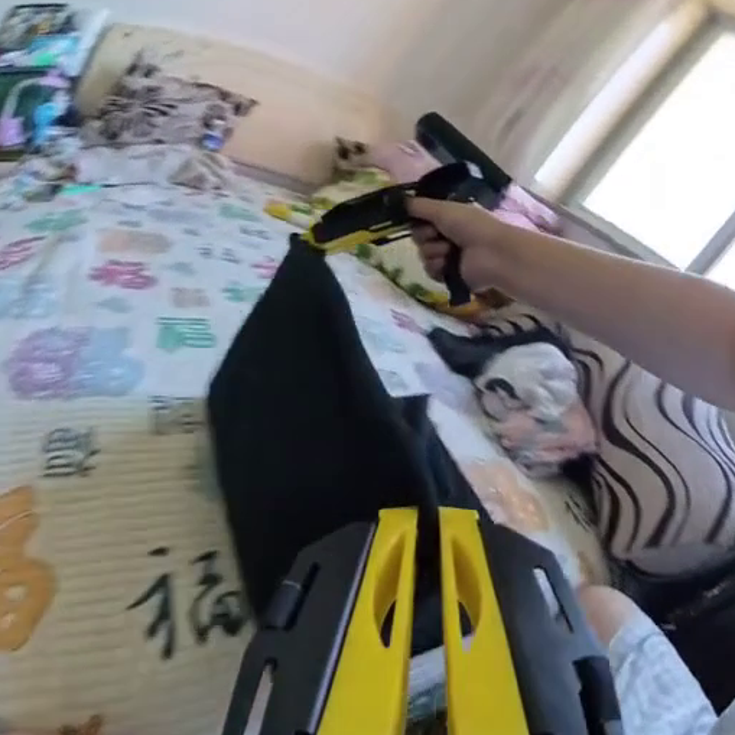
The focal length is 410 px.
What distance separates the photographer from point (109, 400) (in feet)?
1.615

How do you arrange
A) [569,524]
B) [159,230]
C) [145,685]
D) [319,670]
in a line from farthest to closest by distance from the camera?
1. [159,230]
2. [569,524]
3. [145,685]
4. [319,670]

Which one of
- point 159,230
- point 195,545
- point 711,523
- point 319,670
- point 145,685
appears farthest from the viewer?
point 159,230

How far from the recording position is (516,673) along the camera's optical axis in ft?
0.181

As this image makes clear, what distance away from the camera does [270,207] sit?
1649 millimetres

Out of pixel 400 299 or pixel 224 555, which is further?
pixel 400 299

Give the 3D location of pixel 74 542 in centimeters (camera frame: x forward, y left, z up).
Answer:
(32.5, 29.9, -14.3)

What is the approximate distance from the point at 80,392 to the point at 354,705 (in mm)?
579

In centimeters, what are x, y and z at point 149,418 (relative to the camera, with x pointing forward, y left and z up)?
(49.7, 28.4, -4.8)

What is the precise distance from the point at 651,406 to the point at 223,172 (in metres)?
1.766

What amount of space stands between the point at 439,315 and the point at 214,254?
30.12 inches

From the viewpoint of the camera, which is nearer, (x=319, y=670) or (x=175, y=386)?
(x=319, y=670)

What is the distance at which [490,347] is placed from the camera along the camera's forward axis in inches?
44.10

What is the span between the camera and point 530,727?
4.4 cm

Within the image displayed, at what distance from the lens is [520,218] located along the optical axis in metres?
1.602

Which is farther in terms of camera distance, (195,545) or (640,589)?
(640,589)

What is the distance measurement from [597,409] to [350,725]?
950 mm

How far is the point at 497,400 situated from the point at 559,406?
147mm

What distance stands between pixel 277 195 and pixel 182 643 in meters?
1.991

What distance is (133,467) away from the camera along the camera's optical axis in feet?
1.395

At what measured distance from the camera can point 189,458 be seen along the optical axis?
0.469m

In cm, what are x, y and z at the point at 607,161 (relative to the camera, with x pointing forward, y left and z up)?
(186.1, -117.6, 119.6)

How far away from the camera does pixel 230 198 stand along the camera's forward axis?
5.255 feet
